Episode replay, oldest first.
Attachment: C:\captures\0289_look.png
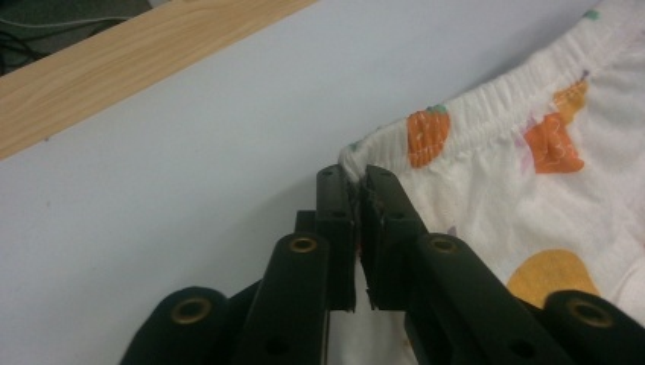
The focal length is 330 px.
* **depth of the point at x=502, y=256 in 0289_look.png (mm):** 135
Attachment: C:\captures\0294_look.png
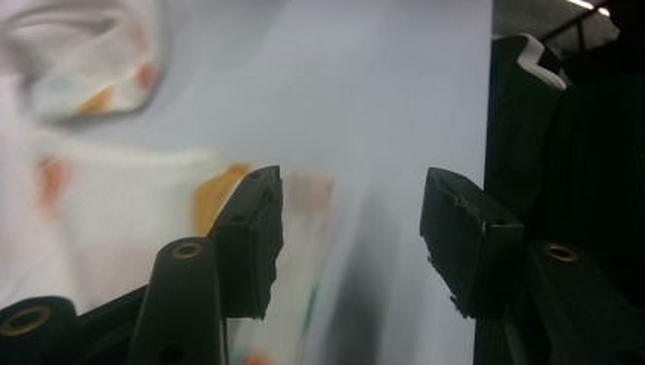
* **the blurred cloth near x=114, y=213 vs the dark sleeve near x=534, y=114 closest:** blurred cloth
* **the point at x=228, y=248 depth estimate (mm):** 73
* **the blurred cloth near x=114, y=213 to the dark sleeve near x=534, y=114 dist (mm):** 261
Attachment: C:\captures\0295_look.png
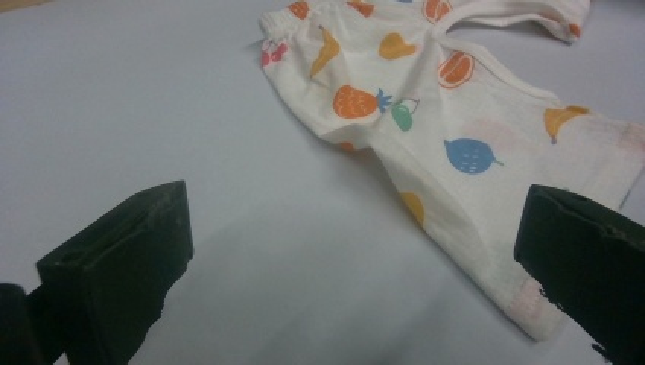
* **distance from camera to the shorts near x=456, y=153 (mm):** 191
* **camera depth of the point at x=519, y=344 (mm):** 128
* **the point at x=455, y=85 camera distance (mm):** 228
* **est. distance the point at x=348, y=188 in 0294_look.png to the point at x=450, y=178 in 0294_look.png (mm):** 65
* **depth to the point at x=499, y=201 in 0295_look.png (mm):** 170
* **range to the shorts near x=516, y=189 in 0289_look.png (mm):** 149
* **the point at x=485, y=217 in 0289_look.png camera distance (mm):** 143
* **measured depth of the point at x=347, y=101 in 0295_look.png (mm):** 214
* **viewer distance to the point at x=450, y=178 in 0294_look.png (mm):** 95
